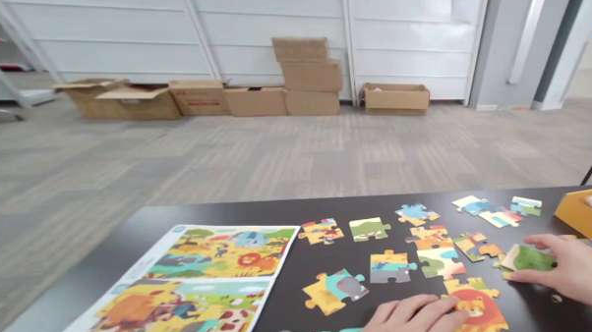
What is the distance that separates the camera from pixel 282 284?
383 millimetres

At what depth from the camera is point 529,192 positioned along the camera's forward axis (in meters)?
1.345

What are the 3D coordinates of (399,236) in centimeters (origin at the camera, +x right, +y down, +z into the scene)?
(14.5, 13.8, 42.3)

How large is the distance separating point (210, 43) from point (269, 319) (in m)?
3.035

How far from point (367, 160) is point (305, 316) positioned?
166.3 cm

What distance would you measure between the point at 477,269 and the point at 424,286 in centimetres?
7.8

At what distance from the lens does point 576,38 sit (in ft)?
6.934

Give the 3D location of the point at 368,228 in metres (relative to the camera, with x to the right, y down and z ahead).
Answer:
(0.105, 0.126, 0.454)

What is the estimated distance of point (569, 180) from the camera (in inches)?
52.99

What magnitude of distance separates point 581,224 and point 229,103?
9.479ft

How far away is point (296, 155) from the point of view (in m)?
2.143

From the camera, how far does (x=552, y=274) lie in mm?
248

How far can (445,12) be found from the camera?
244.5cm

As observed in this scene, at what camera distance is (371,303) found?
32.3cm

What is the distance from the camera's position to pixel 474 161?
1714 mm

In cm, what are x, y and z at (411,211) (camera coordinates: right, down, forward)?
(18.4, 10.0, 47.6)
